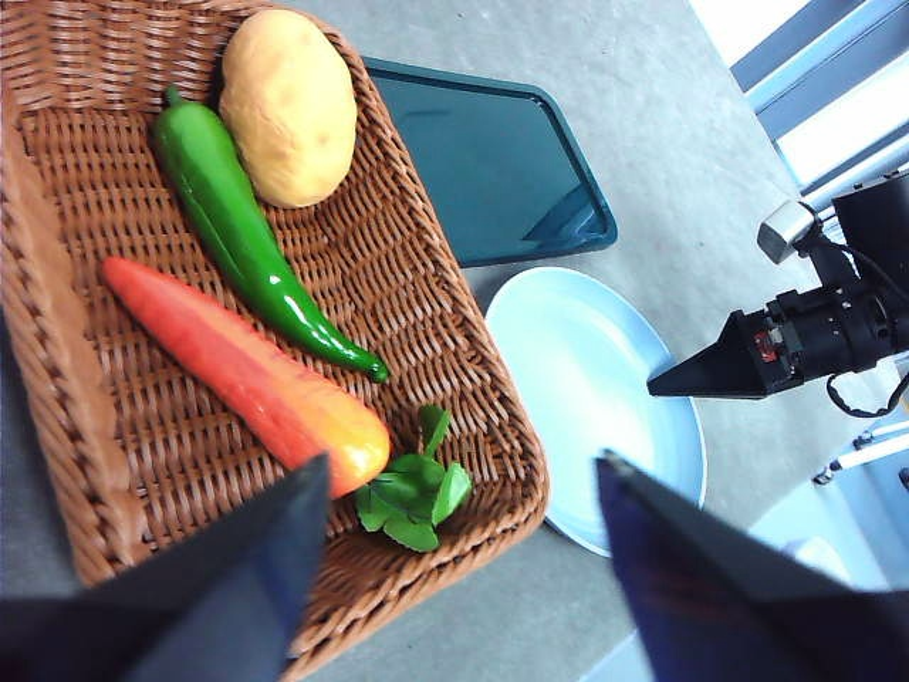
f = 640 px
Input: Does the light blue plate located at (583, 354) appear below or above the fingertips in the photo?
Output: above
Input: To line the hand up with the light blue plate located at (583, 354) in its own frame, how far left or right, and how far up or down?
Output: right: 8.4 cm; down: 9.9 cm
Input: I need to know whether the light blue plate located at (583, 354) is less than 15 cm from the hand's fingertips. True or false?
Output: false
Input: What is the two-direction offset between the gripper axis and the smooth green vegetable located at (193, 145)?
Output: left: 12.2 cm; up: 5.2 cm
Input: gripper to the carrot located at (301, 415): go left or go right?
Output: left
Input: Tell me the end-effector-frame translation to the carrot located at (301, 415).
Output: left: 6.7 cm; down: 4.9 cm; forward: 12.1 cm
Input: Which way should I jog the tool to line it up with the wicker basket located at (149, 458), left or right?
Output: left
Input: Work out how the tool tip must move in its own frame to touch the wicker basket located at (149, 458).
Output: left: 12.4 cm; down: 6.1 cm; forward: 10.8 cm
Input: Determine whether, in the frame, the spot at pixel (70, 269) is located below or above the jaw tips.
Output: above
